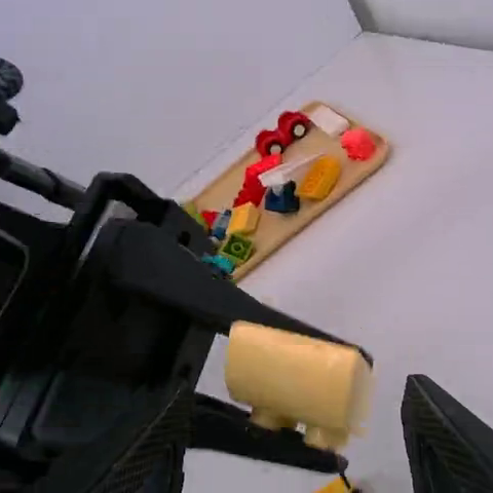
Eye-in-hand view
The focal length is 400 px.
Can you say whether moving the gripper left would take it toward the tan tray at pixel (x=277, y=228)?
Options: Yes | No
Yes
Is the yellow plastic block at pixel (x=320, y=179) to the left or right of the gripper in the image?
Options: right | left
right
